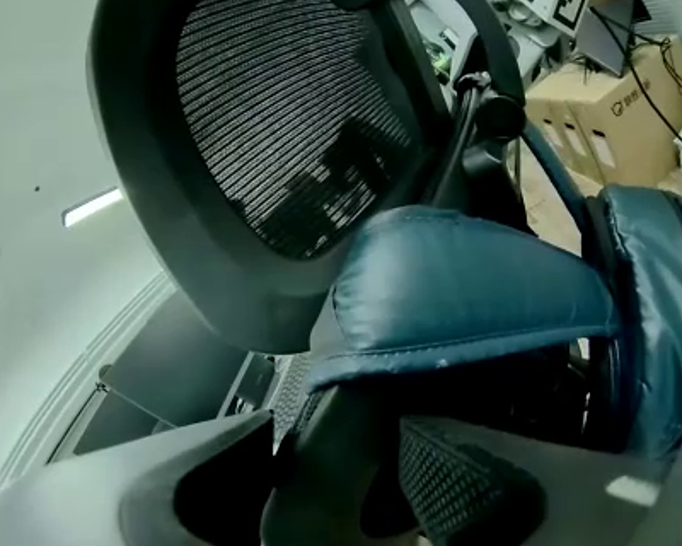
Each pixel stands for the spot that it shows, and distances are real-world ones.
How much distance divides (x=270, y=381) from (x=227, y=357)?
191 mm

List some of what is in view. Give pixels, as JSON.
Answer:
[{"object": "backrest", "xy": [278, 103]}]

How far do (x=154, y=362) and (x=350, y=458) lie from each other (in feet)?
2.205

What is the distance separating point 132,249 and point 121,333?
1.247m

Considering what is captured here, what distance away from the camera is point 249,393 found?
70.5 cm

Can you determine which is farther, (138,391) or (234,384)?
(234,384)

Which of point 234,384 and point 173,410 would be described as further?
point 234,384

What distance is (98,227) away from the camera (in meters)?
2.702

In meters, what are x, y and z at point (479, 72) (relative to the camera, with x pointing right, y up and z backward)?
(0.187, 0.273, -0.279)

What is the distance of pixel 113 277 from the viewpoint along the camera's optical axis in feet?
8.875

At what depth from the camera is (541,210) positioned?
4.460ft

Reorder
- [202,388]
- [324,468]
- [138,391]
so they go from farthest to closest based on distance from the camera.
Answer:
[202,388], [138,391], [324,468]

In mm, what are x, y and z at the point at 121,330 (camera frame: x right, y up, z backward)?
(-2706, -663, -2532)

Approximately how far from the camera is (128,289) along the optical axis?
9.235 ft

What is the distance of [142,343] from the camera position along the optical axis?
21.31 inches

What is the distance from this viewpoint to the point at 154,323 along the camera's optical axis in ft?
1.932

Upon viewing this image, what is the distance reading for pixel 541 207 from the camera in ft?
4.499

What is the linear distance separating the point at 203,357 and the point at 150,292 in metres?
3.310
